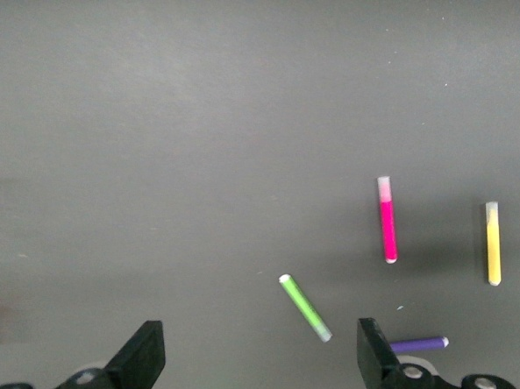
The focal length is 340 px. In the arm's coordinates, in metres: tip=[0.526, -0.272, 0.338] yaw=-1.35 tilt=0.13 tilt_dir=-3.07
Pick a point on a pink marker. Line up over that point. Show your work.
Pink marker: at (387, 206)
Spot straight below the gripper: (281, 204)
Error right in the image ≈ 0.156 m
Error up in the image ≈ -0.004 m
Image right, in the arm's axes = (cos(yaw), sin(yaw)) = (cos(-1.35), sin(-1.35)) = (0.219, -0.976)
Image up, in the arm's axes = (-sin(yaw), cos(yaw)) = (0.976, 0.219)
Move = error right × image right + error up × image up = 0.156 × (0.219, -0.976) + (-0.004) × (0.976, 0.219) = (0.030, -0.153) m
Target = tip + move = (0.526, -0.272) + (0.030, -0.153) = (0.556, -0.425) m
Distance to move = √(0.030² + (-0.153)²) = 0.156 m
Already lined up (within 0.02 m)? 0.156 ≥ 0.02, so no
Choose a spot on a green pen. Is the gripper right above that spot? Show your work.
Green pen: at (301, 301)
Spot straight below the gripper: (281, 204)
Error right in the image ≈ 0.030 m
Error up in the image ≈ -0.155 m
Image right, in the arm's axes = (cos(yaw), sin(yaw)) = (cos(-1.35), sin(-1.35)) = (0.219, -0.976)
Image up, in the arm's axes = (-sin(yaw), cos(yaw)) = (0.976, 0.219)
Move = error right × image right + error up × image up = 0.030 × (0.219, -0.976) + (-0.155) × (0.976, 0.219) = (-0.145, -0.063) m
Target = tip + move = (0.526, -0.272) + (-0.145, -0.063) = (0.381, -0.335) m
Distance to move = √((-0.145)² + (-0.063)²) = 0.158 m
Lined up (within 0.02 m)? 0.158 ≥ 0.02, so no
